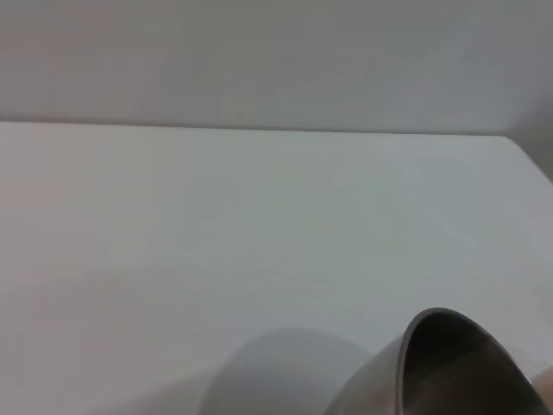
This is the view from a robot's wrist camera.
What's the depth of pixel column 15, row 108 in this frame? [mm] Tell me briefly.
The distance from the camera to pixel column 15, row 108 is 391 mm.
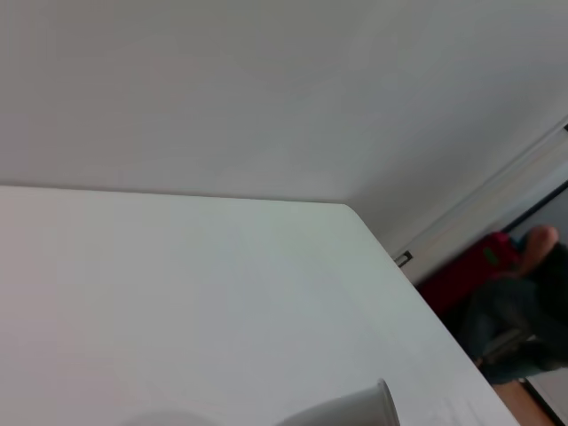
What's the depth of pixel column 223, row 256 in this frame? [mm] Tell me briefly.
The distance from the camera to pixel column 223, row 256 is 571 mm.
